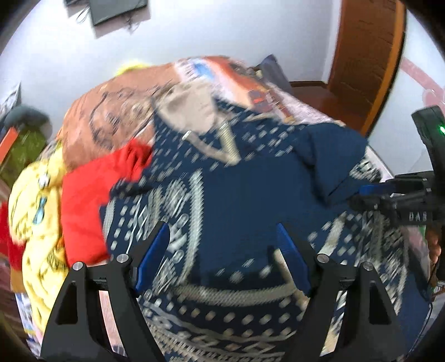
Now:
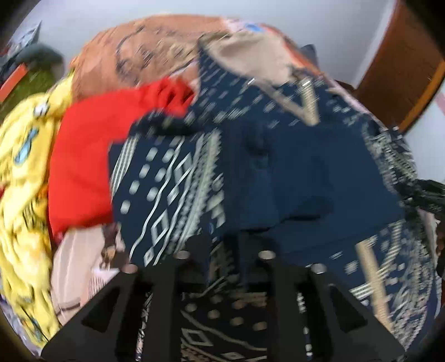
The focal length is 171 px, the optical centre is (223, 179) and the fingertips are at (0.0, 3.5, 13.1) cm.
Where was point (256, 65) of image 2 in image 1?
[190, 117]
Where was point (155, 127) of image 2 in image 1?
[123, 192]
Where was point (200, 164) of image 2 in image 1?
[152, 212]
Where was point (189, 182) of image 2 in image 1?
[147, 224]
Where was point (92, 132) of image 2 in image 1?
[86, 195]
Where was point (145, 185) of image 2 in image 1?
[123, 230]
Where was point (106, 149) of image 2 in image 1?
[98, 208]
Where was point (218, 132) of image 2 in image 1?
[160, 188]
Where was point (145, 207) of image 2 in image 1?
[125, 244]
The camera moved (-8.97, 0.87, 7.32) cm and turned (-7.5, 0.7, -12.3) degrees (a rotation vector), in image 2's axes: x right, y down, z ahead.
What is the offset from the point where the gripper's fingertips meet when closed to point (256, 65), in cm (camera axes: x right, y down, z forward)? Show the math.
Same point in image 1: (190, 117)
Lens distortion: too large to triangulate
Depth ≈ 21.7 cm
Right of the camera ≈ 5.2 cm
Down from the camera ≈ -17.6 cm
Offset = (right, down, depth) - fingertips = (5.2, -17.6, 21.7) - (0.0, 3.5, 13.1) = (5.2, -21.1, 8.6) cm
Would closing now pinch that exact spot? no
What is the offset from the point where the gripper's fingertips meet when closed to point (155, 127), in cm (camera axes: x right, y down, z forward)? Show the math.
Same point in image 1: (123, 192)
Lens distortion: too large to triangulate
Depth ≈ 16.7 cm
Right of the camera ≈ -7.2 cm
Down from the camera ≈ -5.5 cm
Offset = (right, down, depth) - fingertips = (-7.2, -5.5, 16.7) - (0.0, 3.5, 13.1) = (-7.2, -9.0, 3.6) cm
Would closing now pinch that exact spot? no
